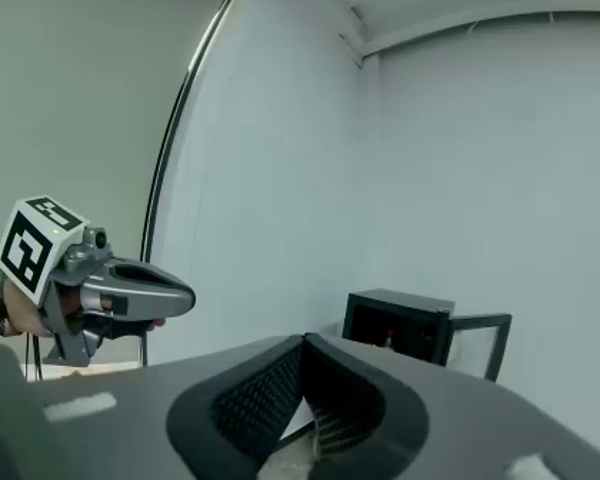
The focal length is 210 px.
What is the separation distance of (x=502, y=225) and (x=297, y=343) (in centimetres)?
112.8

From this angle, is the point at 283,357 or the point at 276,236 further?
the point at 276,236

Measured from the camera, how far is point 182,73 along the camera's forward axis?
0.634 m

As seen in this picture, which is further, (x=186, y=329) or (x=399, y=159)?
(x=399, y=159)

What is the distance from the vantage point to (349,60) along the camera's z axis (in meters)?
1.243

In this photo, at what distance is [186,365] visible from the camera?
7.4 centimetres

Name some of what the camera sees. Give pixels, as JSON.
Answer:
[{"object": "cabinet", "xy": [400, 319]}]

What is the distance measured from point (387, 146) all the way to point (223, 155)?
3.249 feet

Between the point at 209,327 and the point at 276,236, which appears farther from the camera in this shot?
the point at 276,236

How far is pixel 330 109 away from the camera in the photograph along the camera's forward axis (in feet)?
3.641

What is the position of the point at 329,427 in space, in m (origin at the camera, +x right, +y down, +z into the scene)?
(0.013, 0.086, 0.080)

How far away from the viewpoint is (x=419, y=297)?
2.914ft

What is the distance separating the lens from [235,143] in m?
0.742

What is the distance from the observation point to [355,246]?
1302 mm

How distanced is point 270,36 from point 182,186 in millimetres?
851

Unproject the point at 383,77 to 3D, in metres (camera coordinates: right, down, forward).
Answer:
(0.594, -1.169, 1.266)

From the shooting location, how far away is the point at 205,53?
25.59 inches

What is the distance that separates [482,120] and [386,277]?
1.005 metres
